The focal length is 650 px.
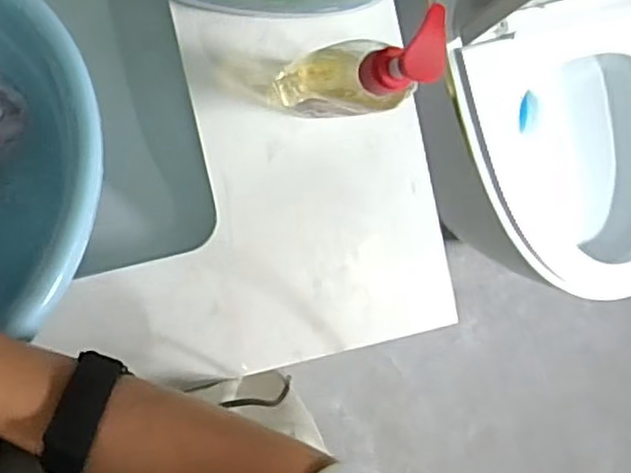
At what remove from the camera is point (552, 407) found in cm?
170.1

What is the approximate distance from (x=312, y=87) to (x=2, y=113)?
9.67 inches

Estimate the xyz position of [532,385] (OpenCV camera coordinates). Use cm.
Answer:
(46.1, 32.9, 168.4)

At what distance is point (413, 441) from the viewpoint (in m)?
1.650

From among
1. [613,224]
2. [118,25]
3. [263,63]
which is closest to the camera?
[263,63]

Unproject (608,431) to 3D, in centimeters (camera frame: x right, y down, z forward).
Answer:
(65.3, 44.8, 180.2)

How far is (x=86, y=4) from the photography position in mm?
585

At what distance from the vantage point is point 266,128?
54.3cm

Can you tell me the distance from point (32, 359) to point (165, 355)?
9.13 inches

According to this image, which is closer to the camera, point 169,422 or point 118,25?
point 169,422

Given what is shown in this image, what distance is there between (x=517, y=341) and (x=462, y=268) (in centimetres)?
20.9

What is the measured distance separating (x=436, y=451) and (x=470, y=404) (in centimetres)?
13.5

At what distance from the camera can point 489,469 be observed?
1687mm

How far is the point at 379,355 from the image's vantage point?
1.614 m

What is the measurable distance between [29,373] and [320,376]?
4.272 feet

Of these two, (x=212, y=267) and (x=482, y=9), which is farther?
(x=482, y=9)

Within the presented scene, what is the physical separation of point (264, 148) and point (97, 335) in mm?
207

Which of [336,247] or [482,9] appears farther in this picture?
[482,9]

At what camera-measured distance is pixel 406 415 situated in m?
1.644

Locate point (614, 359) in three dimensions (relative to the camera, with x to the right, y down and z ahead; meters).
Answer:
(0.707, 0.295, 1.898)

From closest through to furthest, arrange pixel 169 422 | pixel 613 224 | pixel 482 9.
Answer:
pixel 169 422 < pixel 482 9 < pixel 613 224

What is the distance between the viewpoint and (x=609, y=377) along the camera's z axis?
1.883m

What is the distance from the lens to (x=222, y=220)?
543mm
